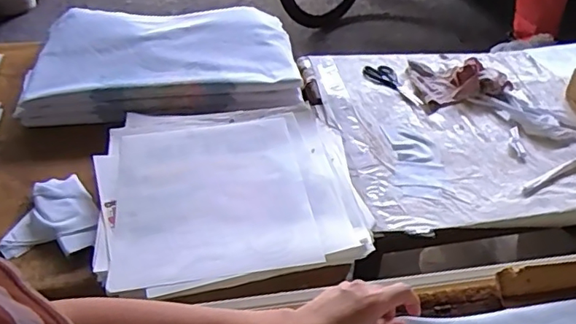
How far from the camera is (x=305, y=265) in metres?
0.793

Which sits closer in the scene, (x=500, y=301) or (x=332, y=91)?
(x=500, y=301)

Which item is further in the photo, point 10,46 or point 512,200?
point 10,46

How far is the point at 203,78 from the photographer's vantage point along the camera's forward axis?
1142 mm

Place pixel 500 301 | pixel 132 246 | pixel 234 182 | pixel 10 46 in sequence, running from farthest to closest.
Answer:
pixel 10 46 > pixel 234 182 > pixel 132 246 > pixel 500 301

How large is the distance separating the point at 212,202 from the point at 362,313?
1.452ft

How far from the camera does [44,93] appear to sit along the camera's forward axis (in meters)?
1.089

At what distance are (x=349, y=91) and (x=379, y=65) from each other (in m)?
0.149

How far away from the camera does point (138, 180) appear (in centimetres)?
93.1

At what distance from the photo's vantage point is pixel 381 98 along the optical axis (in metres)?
1.287

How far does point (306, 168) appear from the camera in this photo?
955mm

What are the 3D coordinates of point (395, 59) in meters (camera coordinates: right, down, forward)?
(0.282, -0.269, 1.436)

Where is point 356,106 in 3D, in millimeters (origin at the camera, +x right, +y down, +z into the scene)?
(157, -126, 1258)

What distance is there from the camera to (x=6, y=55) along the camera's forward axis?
131.2 cm

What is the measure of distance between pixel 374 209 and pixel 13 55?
942 millimetres

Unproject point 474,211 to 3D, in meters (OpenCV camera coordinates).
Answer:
(0.347, 0.093, 1.020)

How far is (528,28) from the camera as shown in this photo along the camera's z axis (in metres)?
2.618

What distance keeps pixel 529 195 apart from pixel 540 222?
5.9 cm

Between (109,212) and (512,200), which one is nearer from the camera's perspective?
(109,212)

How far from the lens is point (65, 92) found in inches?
42.81

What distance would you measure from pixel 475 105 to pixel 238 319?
0.951 m

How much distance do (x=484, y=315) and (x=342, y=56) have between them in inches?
38.33

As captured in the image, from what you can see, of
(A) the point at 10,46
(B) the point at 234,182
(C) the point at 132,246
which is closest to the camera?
(C) the point at 132,246
